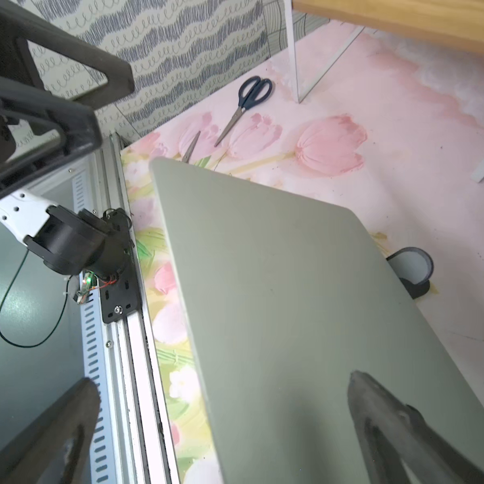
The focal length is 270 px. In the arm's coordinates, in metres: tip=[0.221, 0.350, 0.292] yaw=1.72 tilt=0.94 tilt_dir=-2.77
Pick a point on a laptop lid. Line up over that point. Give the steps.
Laptop lid: at (298, 293)
Going straight down, the gripper lands at: (222, 391)
Error right in the image ≈ 0.028 m
Error up in the image ≈ 0.041 m
Image right, in the arm's axes = (cos(yaw), sin(yaw)) = (cos(1.72), sin(1.72)) = (-0.149, 0.989)
Image up, in the arm's axes = (-sin(yaw), cos(yaw)) = (-0.989, -0.149)
Move = error right · image right + error up · image up = 0.028 · (-0.149, 0.989) + 0.041 · (-0.989, -0.149) = (-0.045, 0.022) m
New position = tip + move = (0.221, 0.350) + (-0.045, 0.022) = (0.176, 0.372) m
Length of the move = √((-0.045)² + 0.022²) = 0.050 m
Lined up before the move (within 0.02 m)? 0.050 ≥ 0.02, so no
